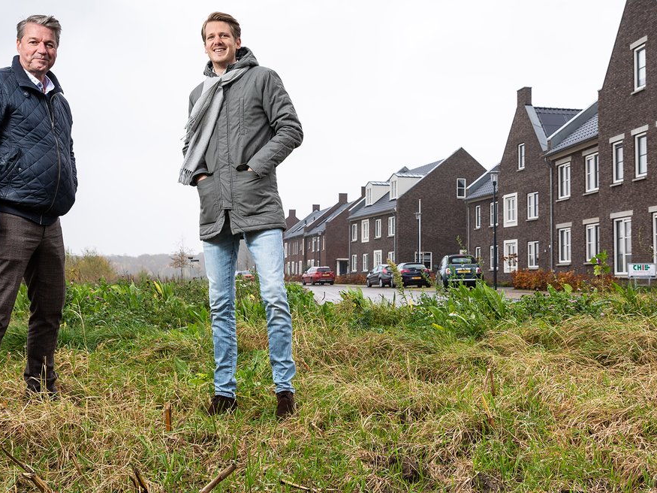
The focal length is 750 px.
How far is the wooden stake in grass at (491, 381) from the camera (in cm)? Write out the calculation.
Endpoints: (487, 368), (494, 396)
True span ≈ 16.8 cm
Apparent span = √((494 − 487)² + (396 − 368)²) = 29 px
Depth = focal length × true span ÷ apparent span = 750 × 16.8 ÷ 29 = 434.5 cm
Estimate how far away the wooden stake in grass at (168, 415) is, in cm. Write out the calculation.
Endpoints: (168, 403), (168, 431)
True span ≈ 13.1 cm
Apparent span = 431 − 403 = 28 px
Depth = focal length × true span ÷ apparent span = 750 × 13.1 ÷ 28 = 350.9 cm
